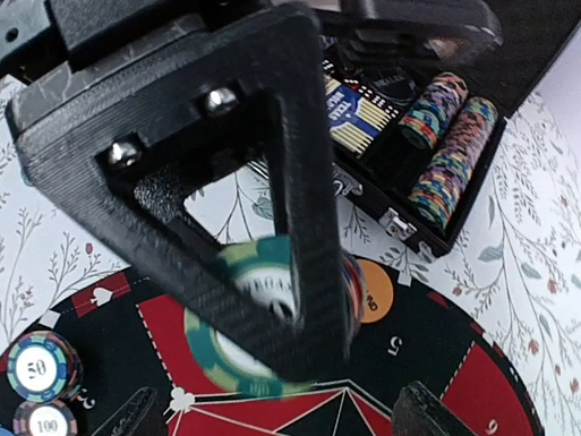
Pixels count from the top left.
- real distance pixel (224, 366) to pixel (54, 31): 8 cm.
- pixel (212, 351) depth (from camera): 9 cm.
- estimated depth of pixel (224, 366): 9 cm.
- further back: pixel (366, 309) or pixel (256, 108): Pixel (366, 309).
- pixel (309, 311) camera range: 8 cm.
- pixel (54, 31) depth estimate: 6 cm.
